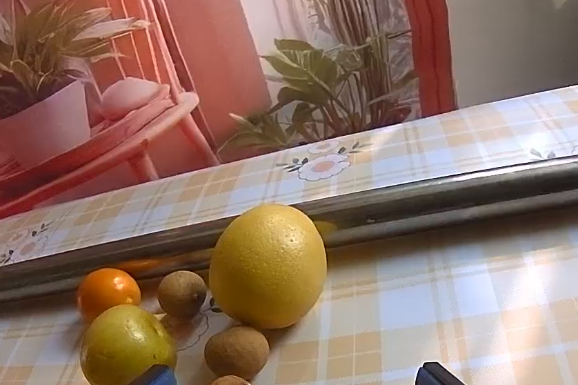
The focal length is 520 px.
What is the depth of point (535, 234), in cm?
24.9
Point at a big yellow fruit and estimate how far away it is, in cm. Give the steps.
Position in the image: (267, 268)
Endpoints: (247, 324), (290, 206)
Apparent size = √((290 - 247)² + (324 - 206)²) = 126 px
Physical size ≈ 5.9 cm
Distance from the camera = focal length · physical size / apparent size = 520 · 5.9 / 126 = 24.3 cm
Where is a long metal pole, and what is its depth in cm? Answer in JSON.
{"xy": [416, 206], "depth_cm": 26.2}
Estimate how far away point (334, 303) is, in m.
0.257
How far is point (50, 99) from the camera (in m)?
0.608
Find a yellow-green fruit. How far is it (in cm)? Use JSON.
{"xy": [125, 340], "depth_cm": 22.0}
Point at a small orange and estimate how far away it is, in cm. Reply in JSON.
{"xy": [106, 287], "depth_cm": 27.7}
